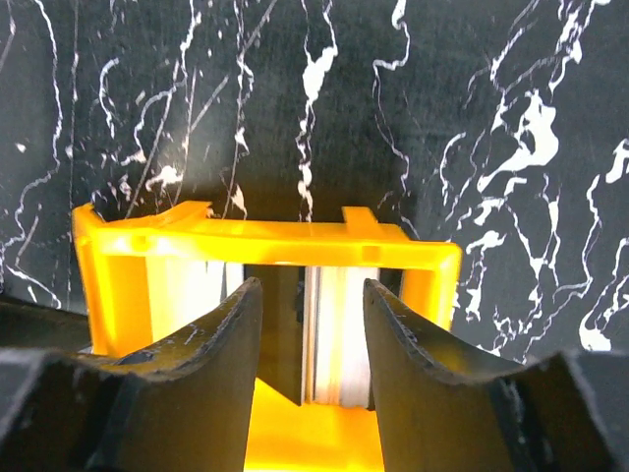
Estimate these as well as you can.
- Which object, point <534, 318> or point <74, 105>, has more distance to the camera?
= point <534, 318>
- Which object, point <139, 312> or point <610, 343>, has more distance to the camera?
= point <610, 343>
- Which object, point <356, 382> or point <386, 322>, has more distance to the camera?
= point <356, 382>
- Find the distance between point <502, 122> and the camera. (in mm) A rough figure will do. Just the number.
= 209
